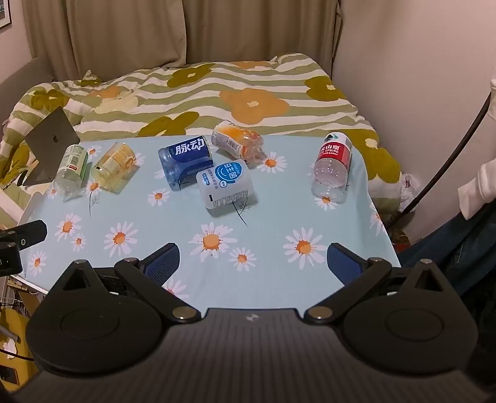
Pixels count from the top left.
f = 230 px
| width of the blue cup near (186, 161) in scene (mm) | 85 |
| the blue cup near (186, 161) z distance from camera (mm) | 369 |
